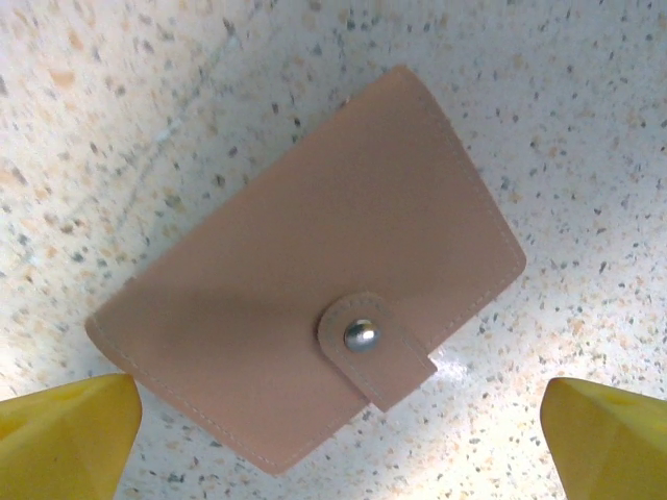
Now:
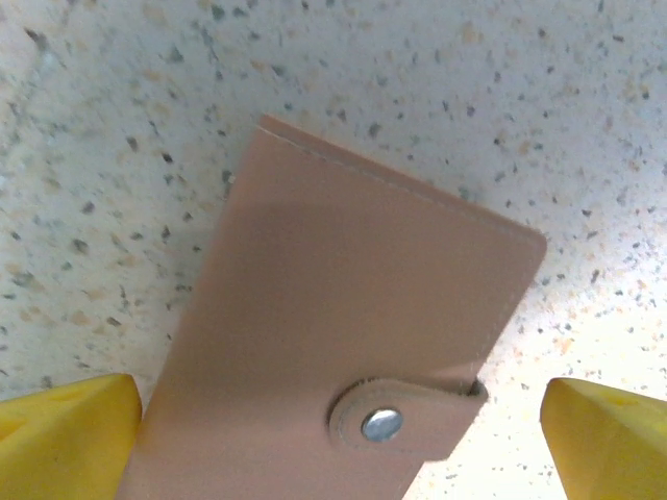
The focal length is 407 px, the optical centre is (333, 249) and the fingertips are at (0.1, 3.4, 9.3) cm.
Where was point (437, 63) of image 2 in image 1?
[494, 79]
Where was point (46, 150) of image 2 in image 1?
[214, 104]
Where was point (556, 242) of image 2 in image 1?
[573, 232]
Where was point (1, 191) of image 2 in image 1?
[176, 129]
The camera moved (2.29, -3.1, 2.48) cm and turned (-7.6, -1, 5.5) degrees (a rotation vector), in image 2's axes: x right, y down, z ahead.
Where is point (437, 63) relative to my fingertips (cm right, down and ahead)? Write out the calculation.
Same point in image 1: (494, 79)
Lens distortion: small
Without the rotation = (494, 79) rotated by (7.6, 1, -5.5) degrees = (493, -7)
Disparity in y = -7 - 63 = -70 px
Pixels from centre = -7 - 249 = -256 px
Depth = (focal length * move down - pixels from centre * move ahead) / disparity = (407 * (-3.1) - (-256) * 2.48) / (-70) = (-1261.7 - (-634.88)) / (-70) = -626.82 / (-70) = 9.0 cm
Right of the camera = (x - centre x) * depth / focal length = (437 - 333) * 9.0 / 407 = 2.3 cm
Down from the camera = (y - centre y) * depth / focal length = (63 - 249) * 9.0 / 407 = -4.1 cm
From the fingertips = (right, down, depth) - fingertips = (2.3, -4.1, 9.0) - (0.1, 3.4, 9.3) = (2.2, -7.5, -0.3) cm
If I closed now, would that point be between the fingertips? no
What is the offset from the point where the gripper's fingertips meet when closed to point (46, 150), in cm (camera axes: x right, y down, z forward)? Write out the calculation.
Same point in image 1: (214, 104)
Lens distortion: small
Without the rotation = (214, 104) rotated by (7.6, 1, -5.5) degrees = (198, 54)
Disparity in x = 198 - 46 = 152 px
Pixels from centre = 198 - 333 = -135 px
Depth = (focal length * move right - pixels from centre * move ahead) / disparity = (407 * 2.29 - (-135) * 2.48) / 152 = (932.03 - (-334.8)) / 152 = 1266.83 / 152 = 8.3 cm
Right of the camera = (x - centre x) * depth / focal length = (46 - 333) * 8.3 / 407 = -5.9 cm
Down from the camera = (y - centre y) * depth / focal length = (150 - 249) * 8.3 / 407 = -2.0 cm
From the fingertips = (right, down, depth) - fingertips = (-5.9, -2.0, 8.3) - (0.1, 3.4, 9.3) = (-6.0, -5.4, -1.0) cm
If I closed now, would that point be between the fingertips? no
